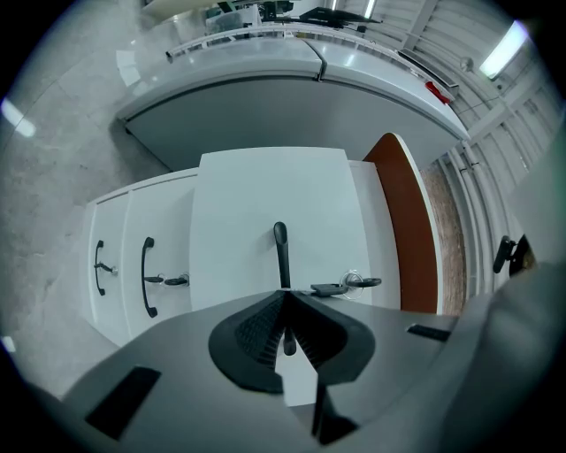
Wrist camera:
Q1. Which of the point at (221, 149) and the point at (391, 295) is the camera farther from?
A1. The point at (221, 149).

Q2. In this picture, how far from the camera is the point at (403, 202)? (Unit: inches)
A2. 5.8 inches.

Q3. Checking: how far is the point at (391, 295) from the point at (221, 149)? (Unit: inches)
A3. 26.7 inches.

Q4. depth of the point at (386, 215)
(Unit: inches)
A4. 6.8 inches.

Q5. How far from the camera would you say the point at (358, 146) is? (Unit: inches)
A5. 19.8 inches.

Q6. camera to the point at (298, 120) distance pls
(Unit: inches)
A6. 15.4 inches.

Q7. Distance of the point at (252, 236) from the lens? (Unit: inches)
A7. 5.2 inches.

